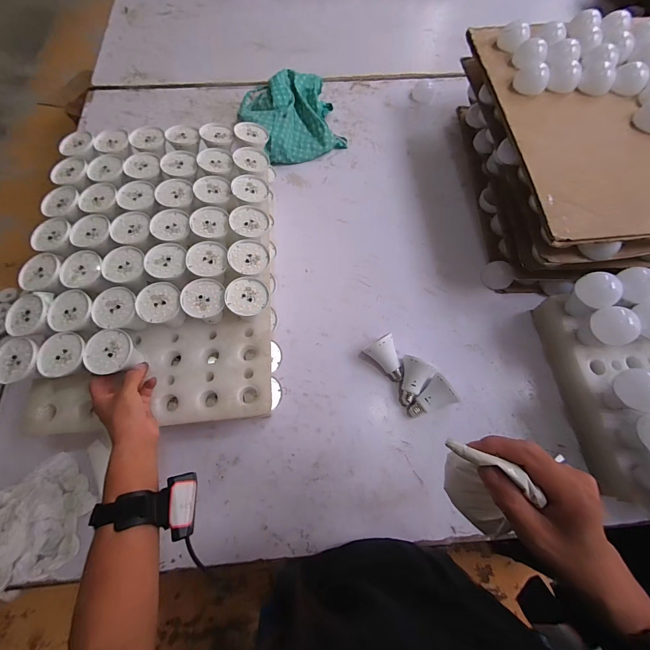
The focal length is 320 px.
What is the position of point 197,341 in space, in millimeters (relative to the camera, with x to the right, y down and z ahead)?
(-206, 27, 514)

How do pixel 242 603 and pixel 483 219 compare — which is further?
pixel 242 603

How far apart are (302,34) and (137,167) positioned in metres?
0.955

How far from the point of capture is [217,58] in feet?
3.466

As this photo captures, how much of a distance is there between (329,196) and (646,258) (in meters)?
0.666

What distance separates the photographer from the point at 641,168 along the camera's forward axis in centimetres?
57.5

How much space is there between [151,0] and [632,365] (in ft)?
5.644

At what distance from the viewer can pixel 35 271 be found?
0.496 metres

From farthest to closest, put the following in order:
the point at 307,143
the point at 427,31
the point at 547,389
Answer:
the point at 427,31 → the point at 307,143 → the point at 547,389

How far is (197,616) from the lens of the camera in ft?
3.461

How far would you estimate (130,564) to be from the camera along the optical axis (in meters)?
0.316

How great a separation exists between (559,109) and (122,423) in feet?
3.160

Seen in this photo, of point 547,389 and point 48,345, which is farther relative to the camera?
point 547,389

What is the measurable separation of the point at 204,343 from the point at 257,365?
9.5 centimetres

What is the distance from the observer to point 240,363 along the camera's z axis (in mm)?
505

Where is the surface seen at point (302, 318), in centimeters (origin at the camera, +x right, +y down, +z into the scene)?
(-4.9, -1.5, 68.3)

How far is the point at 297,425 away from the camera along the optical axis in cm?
60.5

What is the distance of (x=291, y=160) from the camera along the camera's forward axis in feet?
2.704

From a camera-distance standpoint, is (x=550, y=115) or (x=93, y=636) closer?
(x=93, y=636)

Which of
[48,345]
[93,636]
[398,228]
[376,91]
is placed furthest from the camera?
[376,91]

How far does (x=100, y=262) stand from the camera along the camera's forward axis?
0.499 metres

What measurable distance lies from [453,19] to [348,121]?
2.180 ft

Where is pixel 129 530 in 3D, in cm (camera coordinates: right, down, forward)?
(-20.8, 21.9, 33.6)
